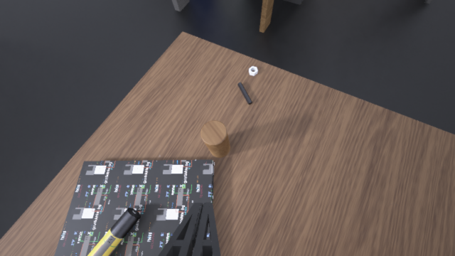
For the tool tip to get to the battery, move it 10.7 centimetres to the left, 8.6 centimetres down and 7.4 centimetres forward.
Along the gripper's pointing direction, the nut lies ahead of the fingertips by 22.0 centimetres.
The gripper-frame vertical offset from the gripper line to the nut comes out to 10.1 centimetres up.
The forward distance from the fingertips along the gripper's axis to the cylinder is 9.5 centimetres.
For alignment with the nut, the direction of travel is right.
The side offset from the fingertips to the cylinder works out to 0.1 centimetres to the right.
